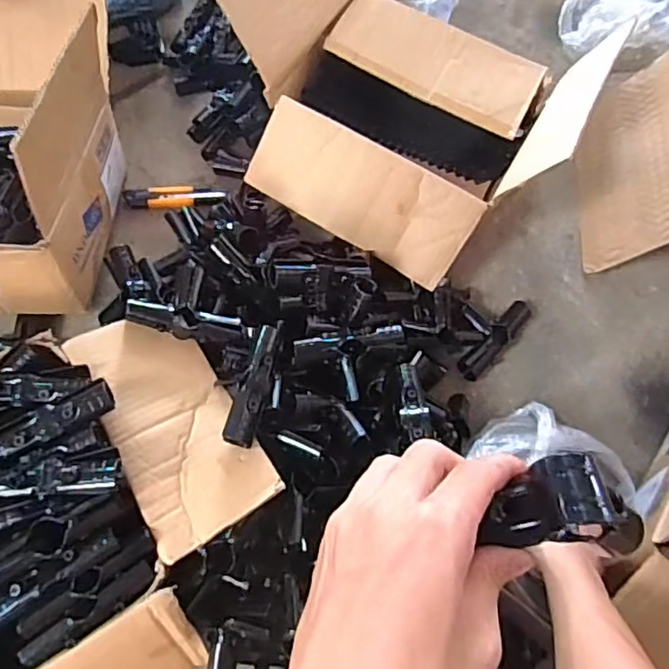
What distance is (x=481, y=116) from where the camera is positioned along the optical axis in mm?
845

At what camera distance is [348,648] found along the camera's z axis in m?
0.229

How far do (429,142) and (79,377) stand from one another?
0.603 metres

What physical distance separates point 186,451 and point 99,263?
0.304m

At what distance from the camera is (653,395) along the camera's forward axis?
0.847m

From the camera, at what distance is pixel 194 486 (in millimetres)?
607

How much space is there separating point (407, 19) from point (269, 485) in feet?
2.354

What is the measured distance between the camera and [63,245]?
0.661 meters

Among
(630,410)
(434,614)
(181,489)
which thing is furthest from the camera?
(630,410)

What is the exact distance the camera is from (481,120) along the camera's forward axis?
844mm

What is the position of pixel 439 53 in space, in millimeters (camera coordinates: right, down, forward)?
(156, -429, 878)

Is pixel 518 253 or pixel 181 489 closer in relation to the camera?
pixel 181 489

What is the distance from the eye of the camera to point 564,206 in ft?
3.139

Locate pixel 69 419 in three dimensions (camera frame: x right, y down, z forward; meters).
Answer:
(-0.262, 0.082, 0.569)

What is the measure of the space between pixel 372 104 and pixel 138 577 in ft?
2.318

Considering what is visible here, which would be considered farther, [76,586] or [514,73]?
[514,73]

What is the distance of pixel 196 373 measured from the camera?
668 mm

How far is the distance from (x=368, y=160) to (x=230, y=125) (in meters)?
0.262

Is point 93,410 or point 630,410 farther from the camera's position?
point 630,410

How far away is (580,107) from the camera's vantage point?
71.7cm

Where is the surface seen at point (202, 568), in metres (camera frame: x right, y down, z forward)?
(-0.135, 0.232, 0.598)

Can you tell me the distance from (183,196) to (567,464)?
0.730m

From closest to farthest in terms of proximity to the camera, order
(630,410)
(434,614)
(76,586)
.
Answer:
(434,614) < (76,586) < (630,410)
